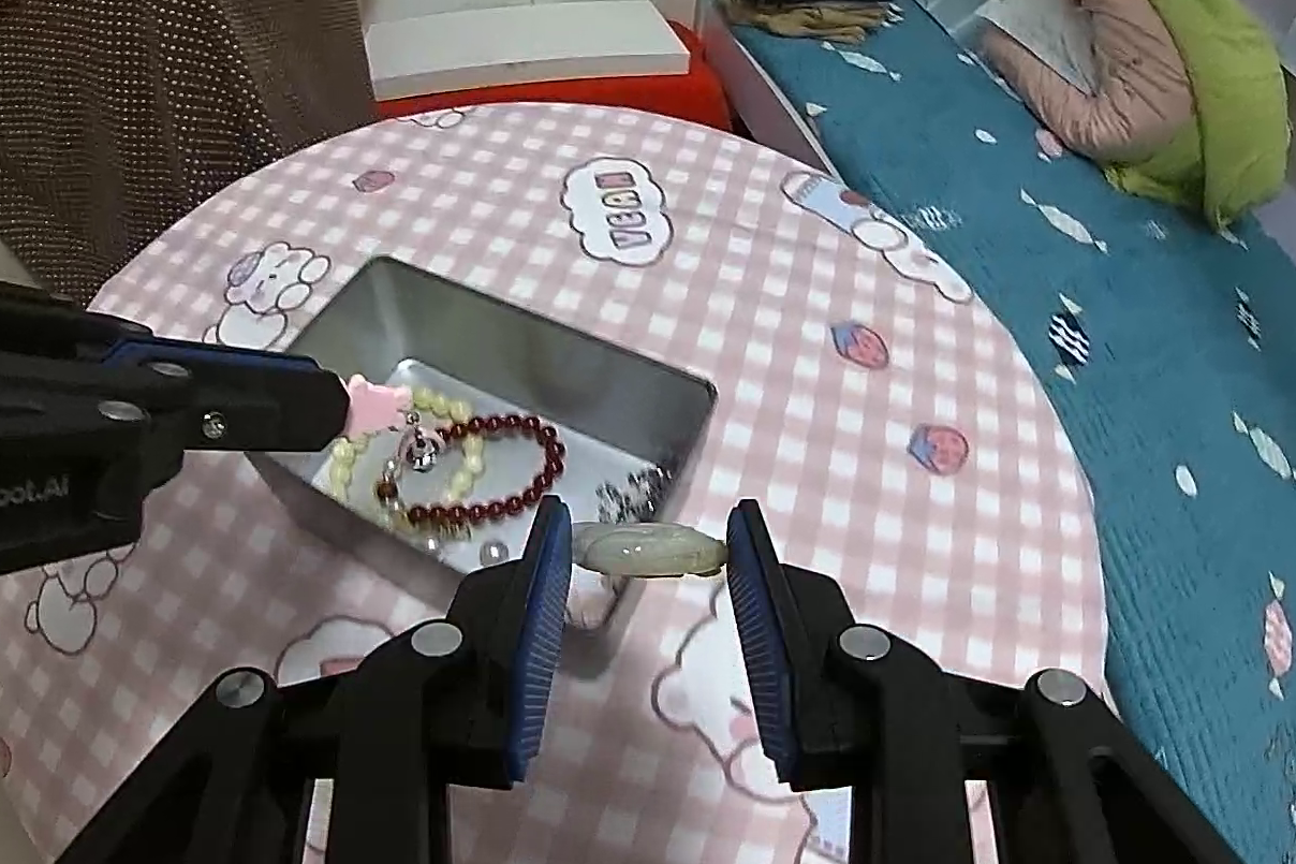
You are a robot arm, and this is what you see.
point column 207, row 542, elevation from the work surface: 0 inches.
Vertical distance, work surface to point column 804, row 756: 6 inches.
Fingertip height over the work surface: 5 inches.
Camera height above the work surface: 9 inches.
